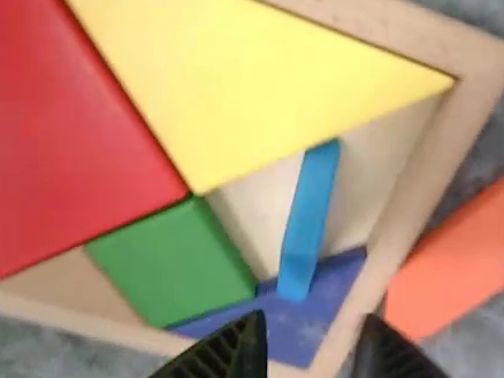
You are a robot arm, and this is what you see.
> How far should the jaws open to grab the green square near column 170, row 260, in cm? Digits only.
3.7
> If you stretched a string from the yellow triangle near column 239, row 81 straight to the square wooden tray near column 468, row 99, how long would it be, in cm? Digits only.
5.3
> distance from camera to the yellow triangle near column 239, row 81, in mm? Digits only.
119
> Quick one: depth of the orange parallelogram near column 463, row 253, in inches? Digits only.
5.8
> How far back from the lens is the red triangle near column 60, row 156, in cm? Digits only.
13.0
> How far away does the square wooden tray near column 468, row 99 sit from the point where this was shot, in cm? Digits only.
12.2
